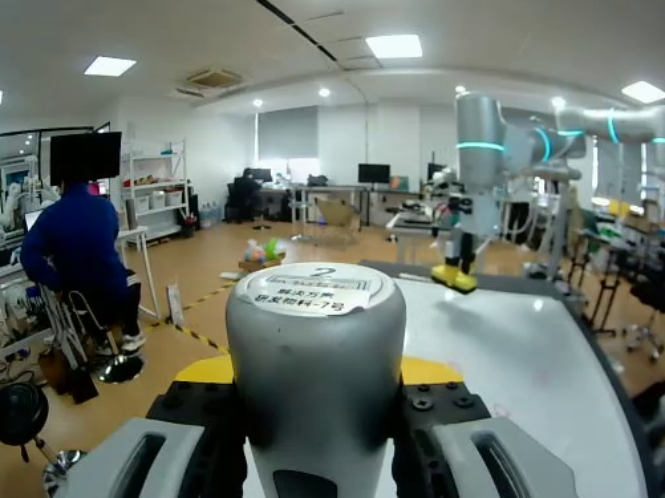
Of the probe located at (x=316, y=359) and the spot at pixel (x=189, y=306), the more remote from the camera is the spot at pixel (x=189, y=306).
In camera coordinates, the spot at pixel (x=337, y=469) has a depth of 6.8 cm.
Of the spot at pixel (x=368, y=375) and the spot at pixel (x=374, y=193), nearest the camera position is the spot at pixel (x=368, y=375).
